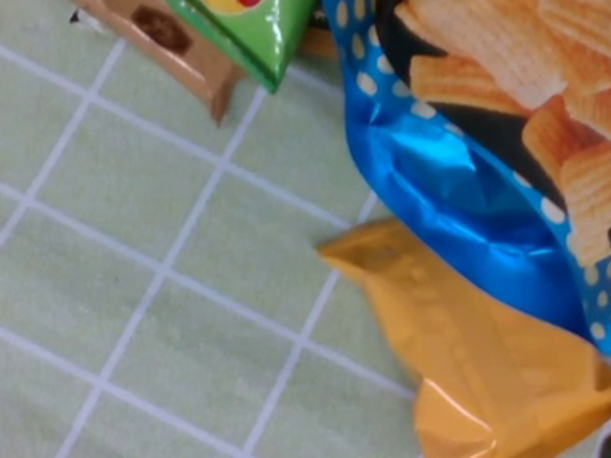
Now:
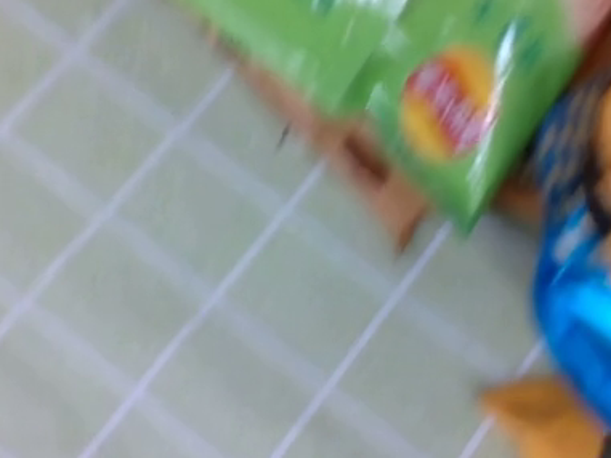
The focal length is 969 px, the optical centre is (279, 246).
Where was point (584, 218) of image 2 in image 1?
[380, 57]
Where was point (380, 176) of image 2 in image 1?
[180, 45]
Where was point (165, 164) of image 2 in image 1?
out of view
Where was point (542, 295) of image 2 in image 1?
[357, 142]
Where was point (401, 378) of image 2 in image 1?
[239, 249]
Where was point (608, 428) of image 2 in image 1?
[441, 261]
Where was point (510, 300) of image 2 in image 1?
[336, 151]
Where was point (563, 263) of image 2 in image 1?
[371, 105]
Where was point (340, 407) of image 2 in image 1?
[182, 290]
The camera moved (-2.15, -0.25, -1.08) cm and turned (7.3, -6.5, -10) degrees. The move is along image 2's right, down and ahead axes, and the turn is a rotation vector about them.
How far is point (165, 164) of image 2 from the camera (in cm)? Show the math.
Match in image 1: out of view, so can't triangulate
Estimated depth ≈ 34.2 cm
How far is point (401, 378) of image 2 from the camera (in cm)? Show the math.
Match in image 1: (239, 249)
Lens distortion: small
With the camera's turn undone = (239, 249) rotated by (-7.3, 6.5, 10) degrees = (338, 375)
Shift in x = 338 − 401 = -63 px
Pixels from centre = 338 − 279 = 59 px
Depth = (focal length × move right − pixels from centre × move ahead) / shift = (969 × (-2.15) − 59 × (-1.08)) / (-63) = (-2083.35 − (-63.72)) / (-63) = -2019.63 / (-63) = 32.1 cm
